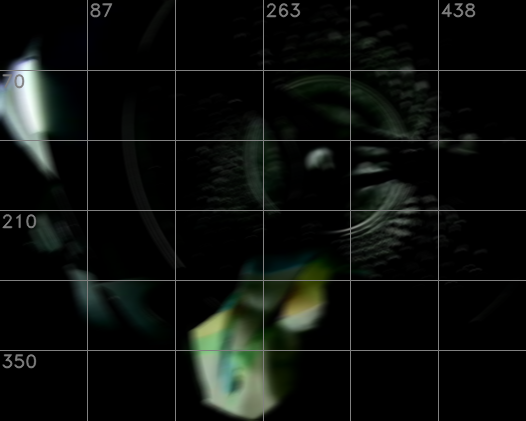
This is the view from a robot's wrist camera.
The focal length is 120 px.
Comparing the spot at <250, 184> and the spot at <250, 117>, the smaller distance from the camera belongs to the spot at <250, 117>.
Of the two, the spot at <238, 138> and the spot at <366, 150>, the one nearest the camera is the spot at <366, 150>.
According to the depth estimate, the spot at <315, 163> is 36.4 cm from the camera.
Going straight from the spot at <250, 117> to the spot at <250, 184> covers 23.7 cm.
